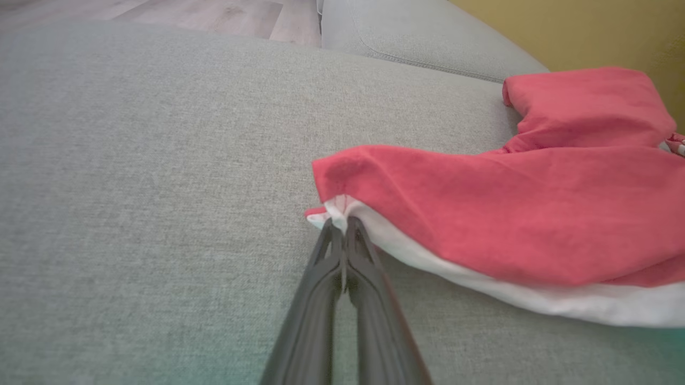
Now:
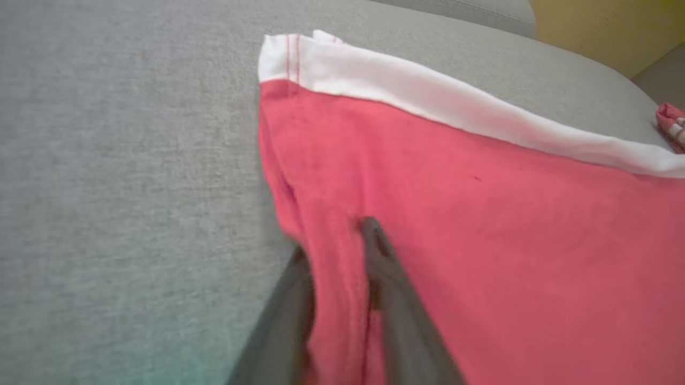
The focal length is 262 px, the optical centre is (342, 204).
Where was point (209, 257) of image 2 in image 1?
[360, 120]
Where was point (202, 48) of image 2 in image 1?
[350, 69]
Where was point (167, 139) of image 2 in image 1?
[341, 90]
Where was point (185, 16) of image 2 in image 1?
[341, 60]
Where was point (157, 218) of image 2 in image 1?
[340, 107]
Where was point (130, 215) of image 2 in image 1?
[331, 105]
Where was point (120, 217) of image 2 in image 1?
[328, 105]
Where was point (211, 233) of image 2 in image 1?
[360, 115]
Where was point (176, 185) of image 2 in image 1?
[346, 101]
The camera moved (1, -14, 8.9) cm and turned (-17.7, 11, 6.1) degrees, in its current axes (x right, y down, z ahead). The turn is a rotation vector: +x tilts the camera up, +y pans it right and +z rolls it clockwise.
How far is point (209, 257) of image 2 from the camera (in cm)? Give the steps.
In image 1: (360, 120)
Lens distortion: small
With the camera's turn undone = (360, 120) rotated by (17.7, -11, -6.1) degrees = (292, 17)
Shift in y = 17 − 257 = -240 px
Pixels from centre = 17 − 204 = -187 px
Depth = (focal length × move down − pixels from centre × move ahead) ÷ shift = (262 × (-14) − (-187) × 8.9) ÷ (-240) = (-3668 − (-1664.3)) ÷ (-240) = -2003.7 ÷ (-240) = 8.3 cm
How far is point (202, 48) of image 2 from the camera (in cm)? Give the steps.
In image 1: (350, 69)
Lens distortion: small
With the camera's turn undone = (350, 69) rotated by (17.7, -11, -6.1) degrees = (271, -59)
Shift in y = -59 − 48 = -107 px
Pixels from centre = -59 − 204 = -263 px
Depth = (focal length × move down − pixels from centre × move ahead) ÷ shift = (262 × (-14) − (-263) × 8.9) ÷ (-107) = (-3668 − (-2340.7)) ÷ (-107) = -1327.3 ÷ (-107) = 12.4 cm
